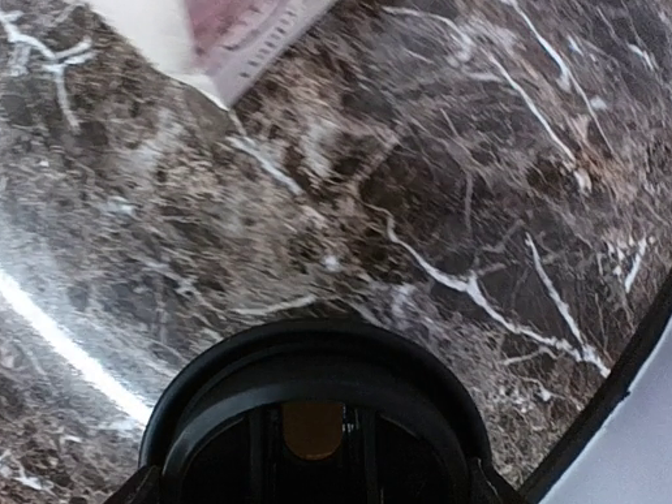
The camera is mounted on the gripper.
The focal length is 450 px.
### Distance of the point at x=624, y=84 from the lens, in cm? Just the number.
25.3

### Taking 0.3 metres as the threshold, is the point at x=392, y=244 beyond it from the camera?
nope

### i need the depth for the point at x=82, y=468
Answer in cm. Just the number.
21.8

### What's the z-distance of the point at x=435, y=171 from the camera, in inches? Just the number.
9.4

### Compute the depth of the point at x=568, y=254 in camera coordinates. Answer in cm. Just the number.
24.9

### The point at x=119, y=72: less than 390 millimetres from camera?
yep

